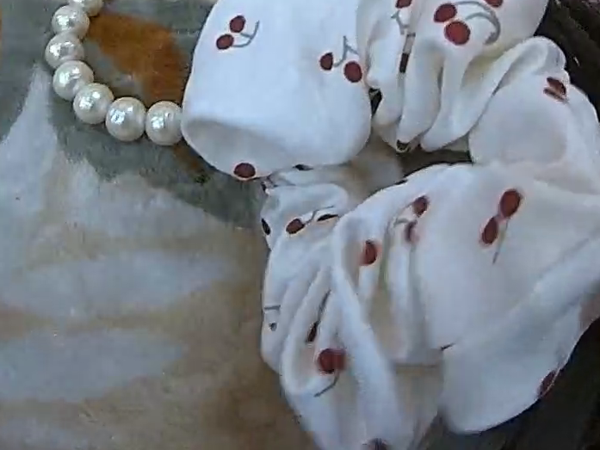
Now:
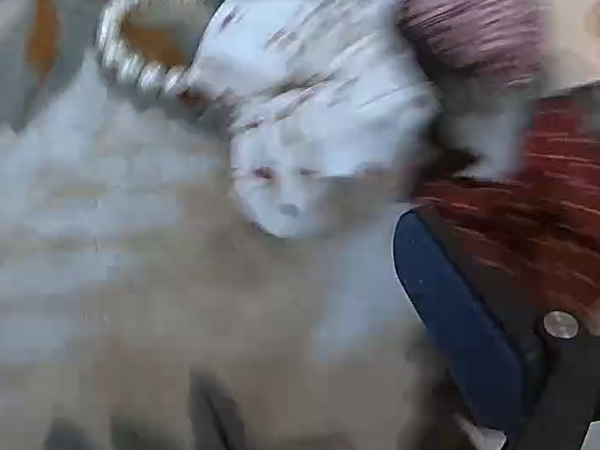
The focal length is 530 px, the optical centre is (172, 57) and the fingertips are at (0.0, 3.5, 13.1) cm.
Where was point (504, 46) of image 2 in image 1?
out of view
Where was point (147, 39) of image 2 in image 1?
[129, 38]
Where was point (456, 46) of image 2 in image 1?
out of view
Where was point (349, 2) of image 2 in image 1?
out of view
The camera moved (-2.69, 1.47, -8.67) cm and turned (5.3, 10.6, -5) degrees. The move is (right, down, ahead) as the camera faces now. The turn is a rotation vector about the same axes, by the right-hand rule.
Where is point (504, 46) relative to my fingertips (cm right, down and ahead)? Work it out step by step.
Same point in image 1: out of view, so can't triangulate
Depth by eye ≈ 20.2 cm
Right of the camera ≈ 14.8 cm
Down from the camera ≈ -0.5 cm
From the fingertips = (right, down, depth) - fingertips = (14.8, -0.5, 20.2) - (0.0, 3.5, 13.1) = (14.8, -4.0, 7.1) cm
If I closed now, would that point be between the fingertips? no
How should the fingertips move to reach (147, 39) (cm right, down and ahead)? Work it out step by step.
Same point in image 1: (129, 38)
Lens distortion: small
Corrected for the turn = (129, 38) rotated by (-5.3, -10.6, 5) degrees = (27, 79)
Parallax in x = 27 - 147 = -120 px
Pixels from centre = 27 - 172 = -145 px
Depth = (focal length * move right - pixels from centre * move ahead) / parallax = (530 * (-2.69) - (-145) * (-8.67)) / (-120) = (-1425.7 - 1257.15) / (-120) = -2682.85 / (-120) = 22.4 cm
Right of the camera = (x - centre x) * depth / focal length = (147 - 172) * 22.4 / 530 = -1.1 cm
Down from the camera = (y - centre y) * depth / focal length = (39 - 57) * 22.4 / 530 = -0.8 cm
From the fingertips = (right, down, depth) - fingertips = (-1.1, -0.8, 22.4) - (0.0, 3.5, 13.1) = (-1.1, -4.3, 9.3) cm
If I closed now, would that point be between the fingertips? no
